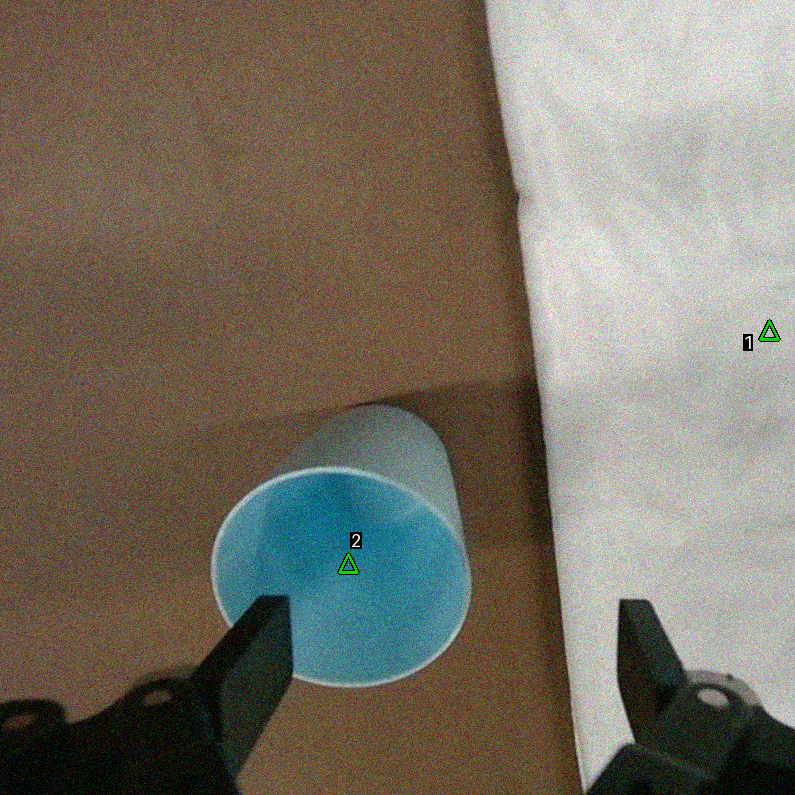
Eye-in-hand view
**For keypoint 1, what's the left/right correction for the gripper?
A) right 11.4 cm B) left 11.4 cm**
A

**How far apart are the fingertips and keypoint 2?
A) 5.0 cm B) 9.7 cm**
B

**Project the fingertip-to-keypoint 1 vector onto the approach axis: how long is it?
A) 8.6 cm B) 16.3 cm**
A

